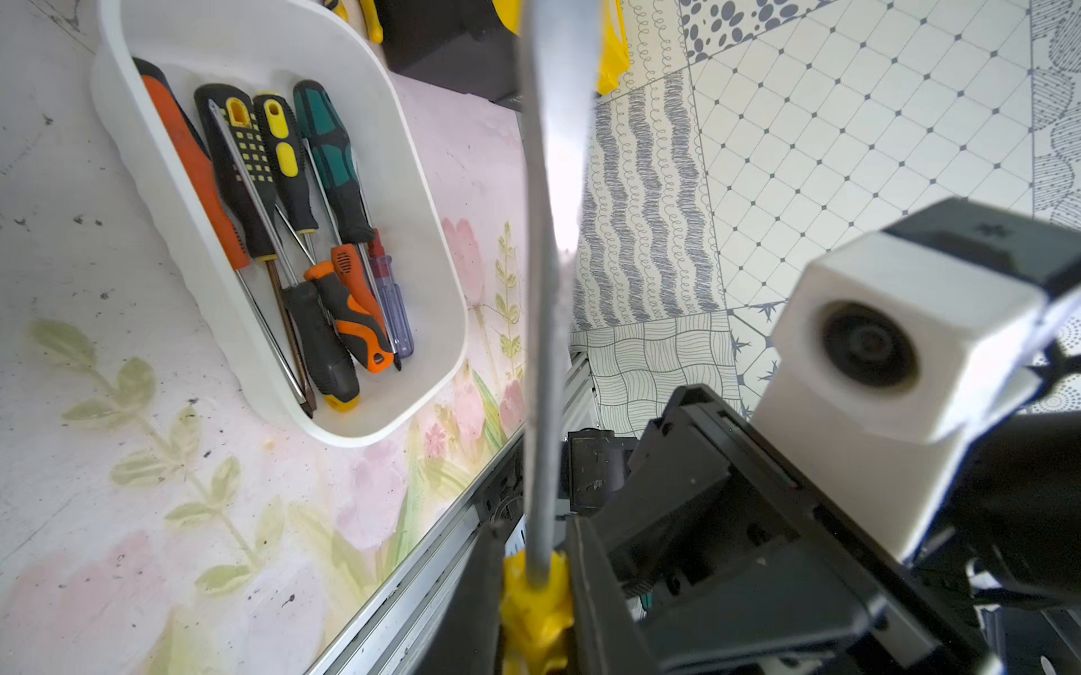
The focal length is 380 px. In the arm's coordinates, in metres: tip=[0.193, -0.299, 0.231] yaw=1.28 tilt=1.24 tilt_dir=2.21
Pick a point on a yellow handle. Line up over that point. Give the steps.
Yellow handle: at (534, 602)
Going straight down, the gripper lands at: (170, 520)
Offset right in the image ≈ -0.023 m (measured parallel to the ground, though from here the point appears right of the landing spot)
Offset up in the image ≈ -0.006 m
Image right, in the arm's axes = (cos(yaw), sin(yaw)) = (cos(1.28), sin(1.28)) = (0.287, 0.958)
Image up, in the arm's axes = (-sin(yaw), cos(yaw)) = (-0.958, 0.287)
Move = offset right · image right + offset up · image up = -0.023 · (0.287, 0.958) + (-0.006) · (-0.958, 0.287) = (-0.001, -0.024) m
Target = tip + move = (0.193, -0.299) + (-0.001, -0.024) = (0.192, -0.323) m
Distance to move = √((-0.001)² + (-0.024)²) = 0.024 m
Already lined up (within 0.02 m)? 0.024 ≥ 0.02, so no
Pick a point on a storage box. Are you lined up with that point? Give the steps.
Storage box: at (420, 193)
Going straight down, the gripper lands at: (170, 520)
Offset right in the image ≈ 0.071 m
Offset up in the image ≈ 0.220 m
Image right, in the arm's axes = (cos(yaw), sin(yaw)) = (cos(1.28), sin(1.28)) = (0.287, 0.958)
Image up, in the arm's axes = (-sin(yaw), cos(yaw)) = (-0.958, 0.287)
Move = offset right · image right + offset up · image up = 0.071 · (0.287, 0.958) + 0.220 · (-0.958, 0.287) = (-0.190, 0.131) m
Target = tip + move = (0.193, -0.299) + (-0.190, 0.131) = (0.003, -0.168) m
Distance to move = √((-0.190)² + 0.131²) = 0.231 m
Lined up (within 0.02 m)? 0.231 ≥ 0.02, so no
